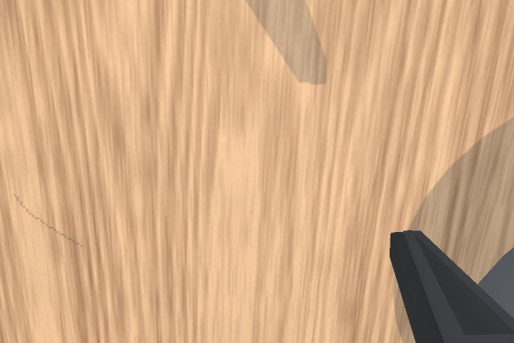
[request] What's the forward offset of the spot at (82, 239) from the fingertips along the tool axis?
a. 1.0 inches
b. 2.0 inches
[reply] a
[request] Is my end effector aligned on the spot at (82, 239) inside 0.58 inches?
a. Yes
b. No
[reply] b
